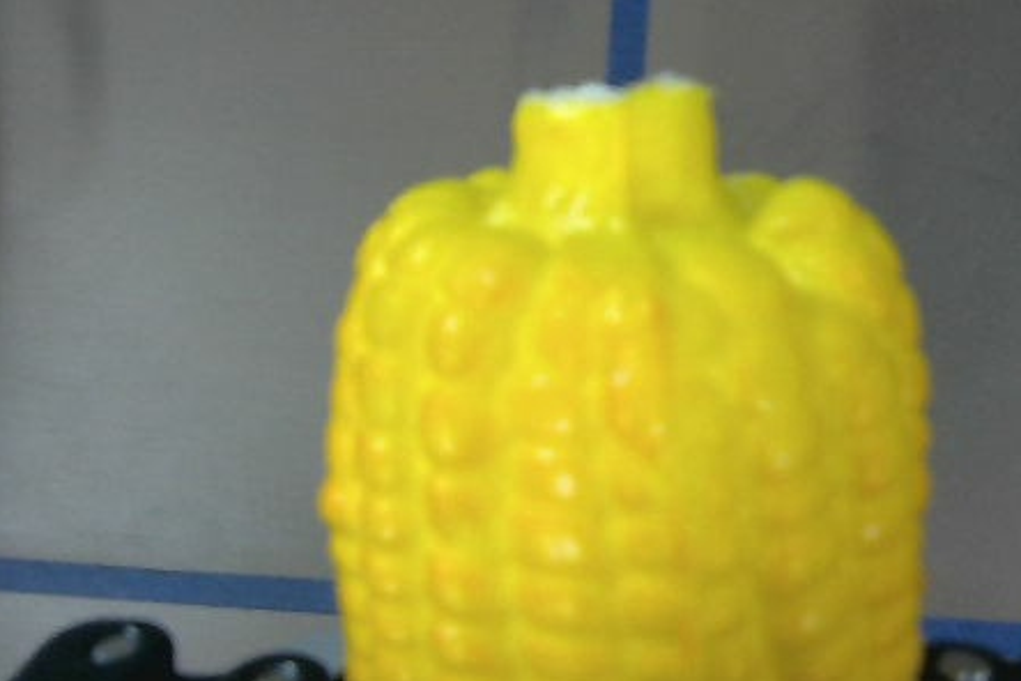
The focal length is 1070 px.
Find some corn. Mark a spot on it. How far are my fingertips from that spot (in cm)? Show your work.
Where the fingertips would meet: pixel (579, 567), depth ≈ 16.0 cm
Corn: pixel (624, 495), depth ≈ 9.1 cm
Forward = object depth − fingertip depth = 9.1 − 16.0 = -6.9 cm
Right of the fingertips ≈ -0.1 cm
Down from the fingertips ≈ -3.1 cm
Straight-line distance = √(forward² + right² + down²) = √((-6.9)² + (-0.1)² + (-3.1)²) = 7.6 cm
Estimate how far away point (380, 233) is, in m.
0.11
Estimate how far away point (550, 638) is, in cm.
9.3
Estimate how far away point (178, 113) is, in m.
0.28
